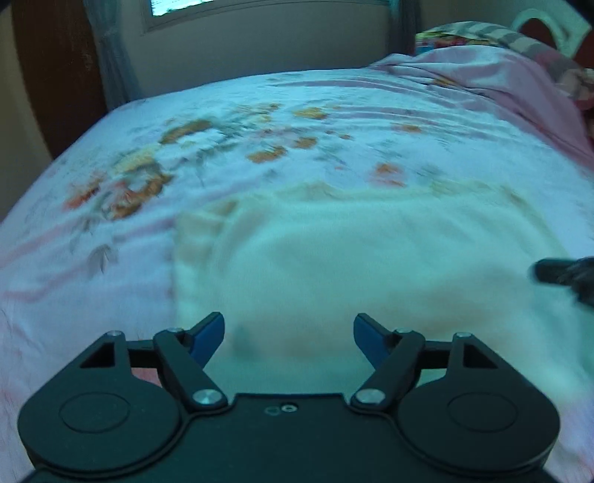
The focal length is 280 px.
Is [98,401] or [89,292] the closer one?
[98,401]

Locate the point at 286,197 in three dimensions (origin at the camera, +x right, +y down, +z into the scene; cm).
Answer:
(-0.4, -6.0, 30.1)

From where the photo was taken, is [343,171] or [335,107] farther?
[335,107]

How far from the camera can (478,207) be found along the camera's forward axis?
267 millimetres

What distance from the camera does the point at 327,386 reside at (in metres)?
0.161

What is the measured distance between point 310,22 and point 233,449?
1907 mm

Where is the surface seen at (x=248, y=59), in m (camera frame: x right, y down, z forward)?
(-0.262, -1.202, 1.412)

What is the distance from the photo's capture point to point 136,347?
0.085m

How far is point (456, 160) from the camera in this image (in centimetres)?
34.7

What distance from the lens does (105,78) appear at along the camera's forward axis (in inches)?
48.93

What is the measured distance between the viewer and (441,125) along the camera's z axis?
443mm

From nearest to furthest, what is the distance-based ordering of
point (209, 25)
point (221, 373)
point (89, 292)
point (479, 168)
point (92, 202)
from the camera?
point (221, 373) < point (89, 292) < point (479, 168) < point (92, 202) < point (209, 25)

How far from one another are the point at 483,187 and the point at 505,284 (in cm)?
16.7

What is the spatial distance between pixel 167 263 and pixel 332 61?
1743mm

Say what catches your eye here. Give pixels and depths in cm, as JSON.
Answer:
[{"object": "floral bedsheet", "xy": [260, 123], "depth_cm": 49.0}]

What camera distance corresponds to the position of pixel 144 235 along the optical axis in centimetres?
29.3

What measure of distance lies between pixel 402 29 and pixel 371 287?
5.961ft

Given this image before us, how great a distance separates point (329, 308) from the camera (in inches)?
7.66
